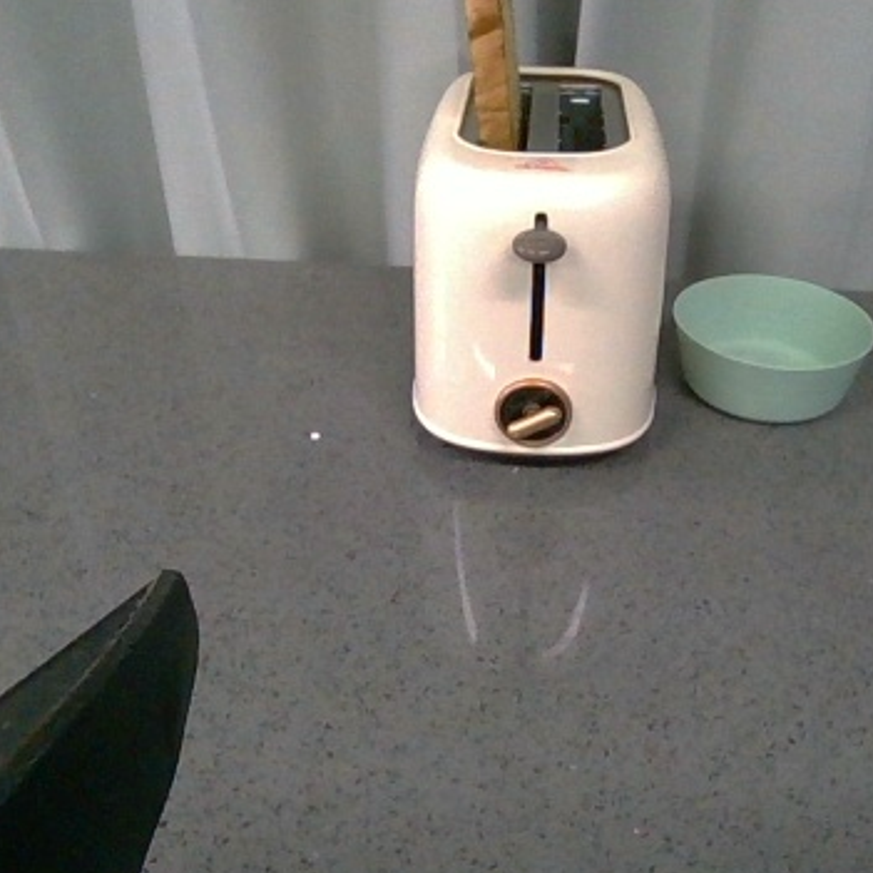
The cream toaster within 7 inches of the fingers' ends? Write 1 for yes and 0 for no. 0
